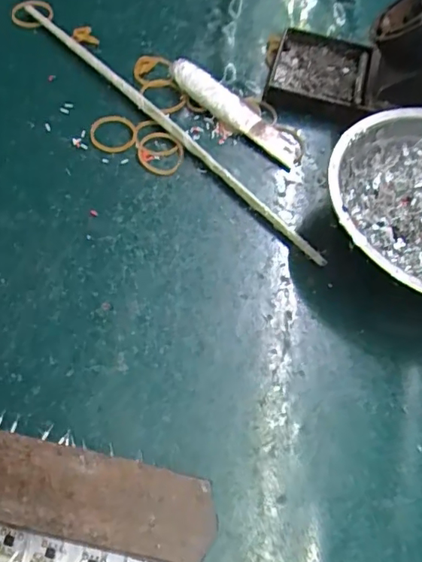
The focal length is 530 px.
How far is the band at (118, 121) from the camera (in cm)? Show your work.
Edge pixels: (89, 134), (136, 134)
Actual size across the line of sight ≈ 2.9 cm
Size in the image = 136 − 89 = 47 px
Distance = focal length × actual size / size in the image = 530 × 2.9 / 47 = 32.7 cm
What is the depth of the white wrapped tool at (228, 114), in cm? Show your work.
Edge pixels: (171, 65), (298, 161)
Actual size across the line of sight ≈ 10.1 cm
Size in the image = √((298 − 171)² + (161 − 65)²) = 159 px
Distance = focal length × actual size / size in the image = 530 × 10.1 / 159 = 33.7 cm
